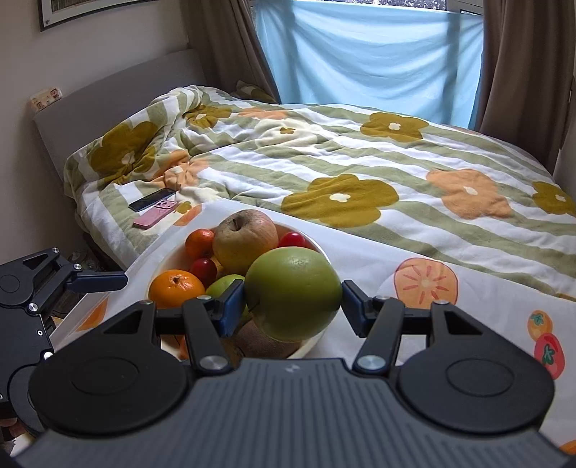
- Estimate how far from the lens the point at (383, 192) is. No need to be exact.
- Approx. 27 inches.
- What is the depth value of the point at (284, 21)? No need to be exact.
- Approx. 49 inches.
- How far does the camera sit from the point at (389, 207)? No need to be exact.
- Approx. 25 inches.
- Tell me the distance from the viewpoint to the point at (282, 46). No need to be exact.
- Approx. 54 inches.
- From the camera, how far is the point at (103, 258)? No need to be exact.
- Approx. 41 inches.
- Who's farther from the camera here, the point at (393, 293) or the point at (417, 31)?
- The point at (417, 31).
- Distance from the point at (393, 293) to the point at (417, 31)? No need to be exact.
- Approx. 55 inches.
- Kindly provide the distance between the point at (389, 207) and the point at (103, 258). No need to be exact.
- Approx. 48 inches.
